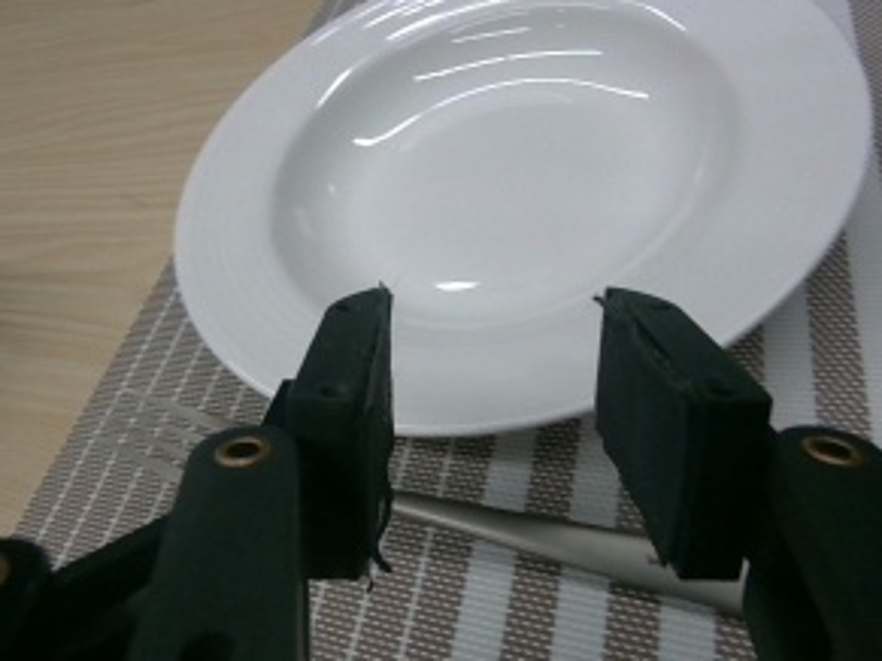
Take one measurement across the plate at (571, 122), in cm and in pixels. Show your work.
Actual size ≈ 20.1 cm
Edge pixels: (204, 337), (838, 33)
Size in the image = √((838 - 204)² + (337 - 33)²) = 703 px
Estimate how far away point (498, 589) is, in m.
0.158
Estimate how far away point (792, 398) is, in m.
0.165
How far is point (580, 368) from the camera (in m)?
0.152
